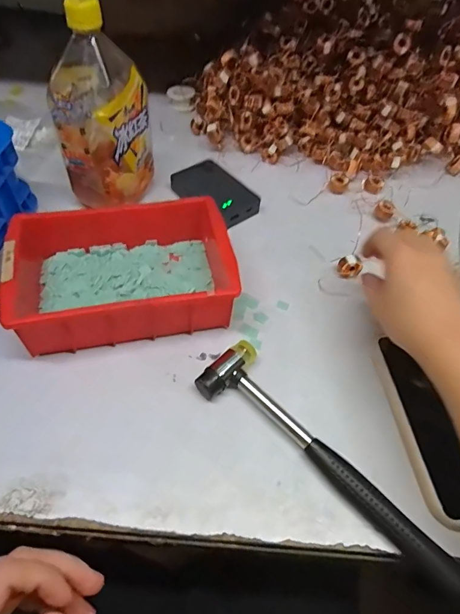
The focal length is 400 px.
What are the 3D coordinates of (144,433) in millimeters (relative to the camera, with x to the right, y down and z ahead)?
(-74, 108, 340)

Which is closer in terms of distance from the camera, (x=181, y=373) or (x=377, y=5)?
(x=181, y=373)

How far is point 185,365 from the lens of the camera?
1.215 feet

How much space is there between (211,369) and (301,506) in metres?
0.129

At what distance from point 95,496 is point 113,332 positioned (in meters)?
0.134

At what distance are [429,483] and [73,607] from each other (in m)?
0.264

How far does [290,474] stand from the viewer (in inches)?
12.47

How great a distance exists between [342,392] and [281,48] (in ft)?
1.511

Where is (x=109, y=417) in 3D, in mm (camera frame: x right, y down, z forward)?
(-106, 96, 347)

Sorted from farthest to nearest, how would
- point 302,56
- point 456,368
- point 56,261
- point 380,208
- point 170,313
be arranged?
point 302,56 > point 380,208 > point 56,261 > point 170,313 > point 456,368

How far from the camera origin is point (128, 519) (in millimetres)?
292

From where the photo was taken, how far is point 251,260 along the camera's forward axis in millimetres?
449

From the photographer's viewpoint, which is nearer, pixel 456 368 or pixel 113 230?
pixel 456 368

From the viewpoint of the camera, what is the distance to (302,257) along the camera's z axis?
46.1 centimetres

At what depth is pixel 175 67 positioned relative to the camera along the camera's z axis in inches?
31.68

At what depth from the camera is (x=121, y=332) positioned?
363 millimetres

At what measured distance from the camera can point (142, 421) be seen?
344mm

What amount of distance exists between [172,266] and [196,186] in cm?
14.4

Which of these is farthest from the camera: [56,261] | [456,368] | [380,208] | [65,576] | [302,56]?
[302,56]

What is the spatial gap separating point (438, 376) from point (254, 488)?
0.161 m

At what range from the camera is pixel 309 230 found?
0.491m

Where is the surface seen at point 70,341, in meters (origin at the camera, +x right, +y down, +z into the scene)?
(-0.141, 0.030, 0.351)

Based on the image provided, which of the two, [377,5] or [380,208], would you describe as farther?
[377,5]
